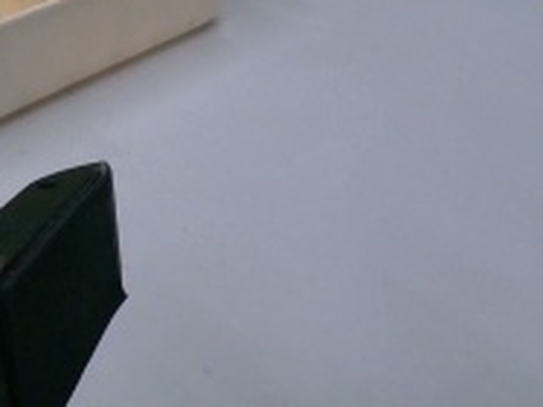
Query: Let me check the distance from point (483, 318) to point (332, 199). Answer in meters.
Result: 0.077
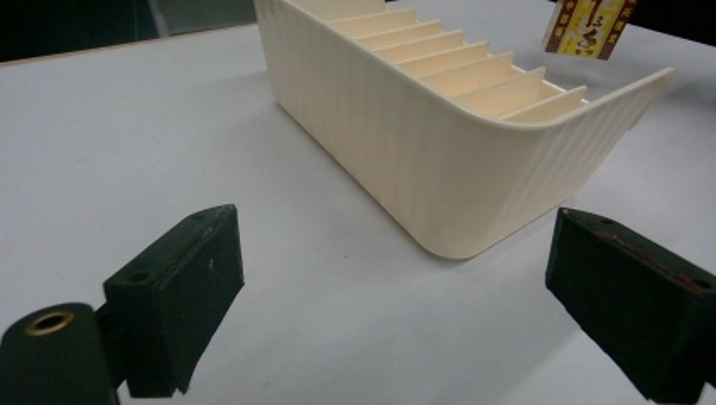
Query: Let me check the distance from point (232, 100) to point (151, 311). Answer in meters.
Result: 0.310
